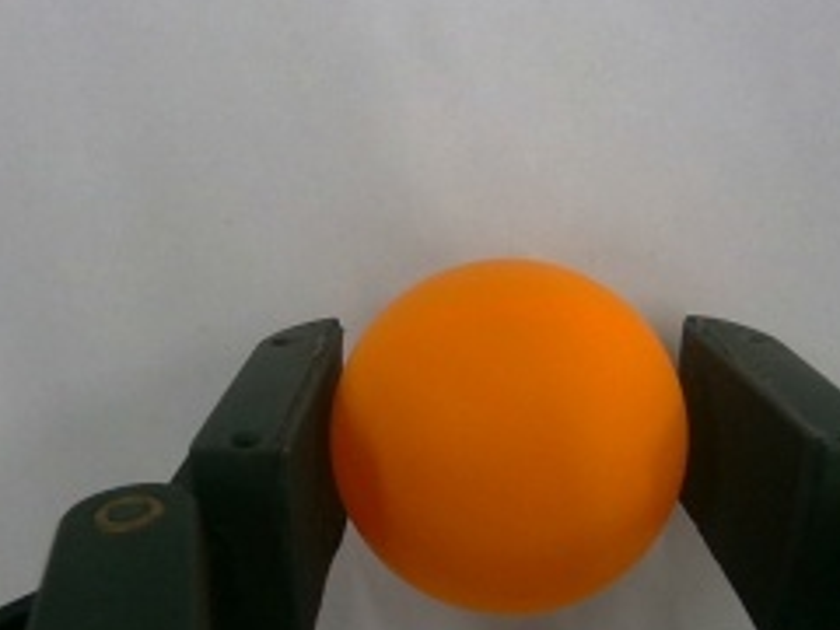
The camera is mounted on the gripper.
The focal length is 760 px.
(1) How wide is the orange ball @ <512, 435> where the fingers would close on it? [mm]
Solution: about 37mm
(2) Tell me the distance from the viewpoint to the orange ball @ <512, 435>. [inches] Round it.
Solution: about 3in
